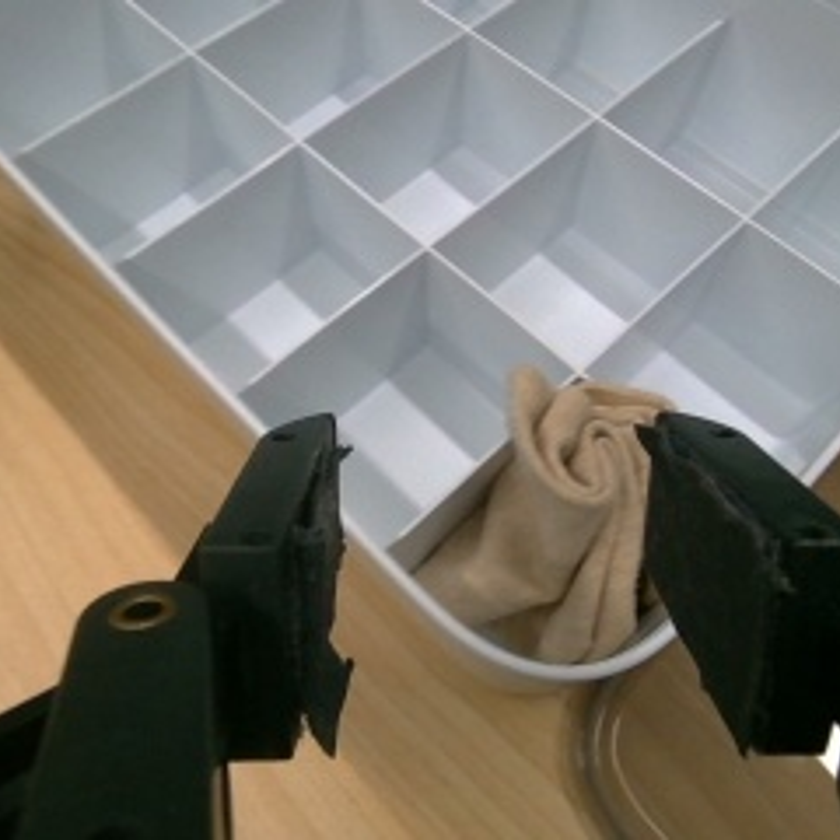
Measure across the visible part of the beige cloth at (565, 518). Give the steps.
Physical size ≈ 6.7 cm
Opposite edges: (521, 611), (628, 391)
Size in the image = √((628 − 521)² + (611 − 391)²) = 245 px
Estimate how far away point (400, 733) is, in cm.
22.7
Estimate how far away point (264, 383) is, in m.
0.217
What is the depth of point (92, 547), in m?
0.253
